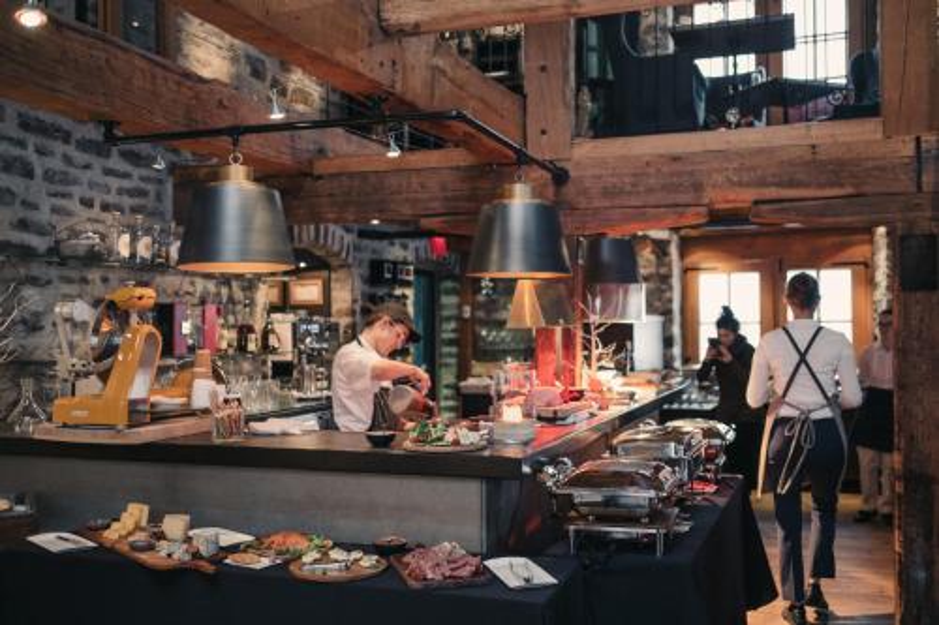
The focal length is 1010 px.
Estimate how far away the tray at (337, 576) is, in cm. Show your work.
Opposite edges: (287, 569), (386, 568)
Physical span ≈ 30.9 cm
Apparent span = √((386 − 287)² + (569 − 568)²) = 99 px
Distance = focal length × physical span ÷ apparent span = 1010 × 30.9 ÷ 99 = 315.2 cm
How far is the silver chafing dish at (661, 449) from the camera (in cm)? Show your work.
Opposite edges: (615, 437), (700, 470)
Physical span ≈ 36.7 cm
Apparent span = √((700 − 615)² + (470 − 437)²) = 91 px
Distance = focal length × physical span ÷ apparent span = 1010 × 36.7 ÷ 91 = 407.3 cm
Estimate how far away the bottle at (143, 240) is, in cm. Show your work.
Opposite edges: (142, 217), (142, 264)
Physical span ≈ 30.1 cm
Apparent span = 264 − 217 = 47 px
Distance = focal length × physical span ÷ apparent span = 1010 × 30.1 ÷ 47 = 646.8 cm
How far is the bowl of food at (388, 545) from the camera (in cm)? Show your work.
Opposite edges: (375, 550), (408, 542)
Physical span ≈ 11.5 cm
Apparent span = √((408 − 375)² + (550 − 542)²) = 34 px
Distance = focal length × physical span ÷ apparent span = 1010 × 11.5 ÷ 34 = 341.6 cm
